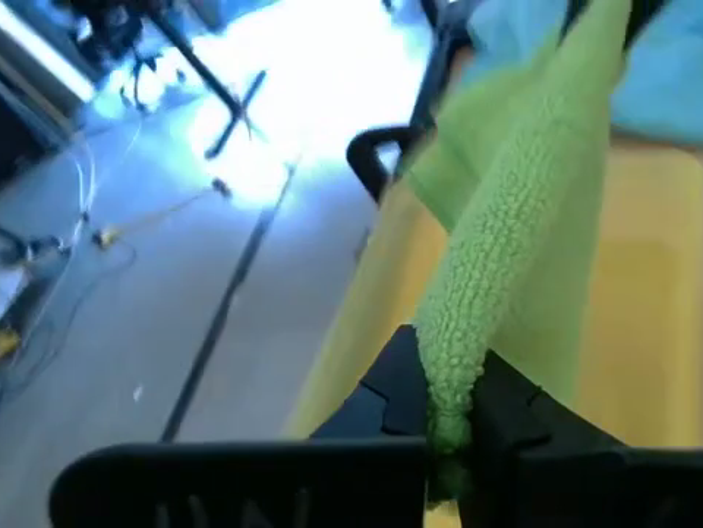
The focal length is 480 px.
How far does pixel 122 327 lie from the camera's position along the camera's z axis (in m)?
2.202

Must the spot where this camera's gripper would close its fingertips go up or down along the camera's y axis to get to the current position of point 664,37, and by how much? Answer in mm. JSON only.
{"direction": "up", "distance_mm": 192}

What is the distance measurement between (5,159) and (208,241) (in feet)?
7.776

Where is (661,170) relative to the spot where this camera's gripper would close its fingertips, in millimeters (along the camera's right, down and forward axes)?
(187, -83, 190)

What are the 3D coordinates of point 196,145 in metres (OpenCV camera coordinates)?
(-0.910, -0.702, 2.922)

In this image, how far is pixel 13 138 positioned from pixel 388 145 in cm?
406.7

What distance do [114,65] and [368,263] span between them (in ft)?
14.497

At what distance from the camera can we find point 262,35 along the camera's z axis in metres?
3.449

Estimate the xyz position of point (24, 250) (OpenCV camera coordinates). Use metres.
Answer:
(-1.854, -0.078, 2.866)

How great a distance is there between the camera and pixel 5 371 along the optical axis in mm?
2465

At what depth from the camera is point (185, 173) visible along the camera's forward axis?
278.2 centimetres

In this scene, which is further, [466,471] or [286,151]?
[286,151]

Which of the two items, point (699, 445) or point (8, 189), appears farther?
point (8, 189)

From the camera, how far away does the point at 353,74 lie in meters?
2.549

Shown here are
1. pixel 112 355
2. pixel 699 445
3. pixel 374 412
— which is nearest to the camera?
pixel 374 412

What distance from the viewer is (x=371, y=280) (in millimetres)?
309

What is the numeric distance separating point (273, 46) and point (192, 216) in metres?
1.474

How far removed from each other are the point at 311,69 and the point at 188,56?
66.3 centimetres

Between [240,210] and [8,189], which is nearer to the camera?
[240,210]

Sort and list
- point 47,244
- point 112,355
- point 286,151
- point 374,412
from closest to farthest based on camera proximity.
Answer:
point 374,412 < point 112,355 < point 286,151 < point 47,244

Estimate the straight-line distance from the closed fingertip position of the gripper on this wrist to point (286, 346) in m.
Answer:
1.608

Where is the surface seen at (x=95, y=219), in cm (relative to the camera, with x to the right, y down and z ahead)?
(-152.4, -26.8, 299.0)

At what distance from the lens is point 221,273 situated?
2.087m

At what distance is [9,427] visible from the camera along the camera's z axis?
7.079ft

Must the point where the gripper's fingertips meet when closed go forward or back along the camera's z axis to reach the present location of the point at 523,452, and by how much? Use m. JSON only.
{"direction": "back", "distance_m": 0.053}

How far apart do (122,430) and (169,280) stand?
2.266ft

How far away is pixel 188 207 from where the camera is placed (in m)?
2.557
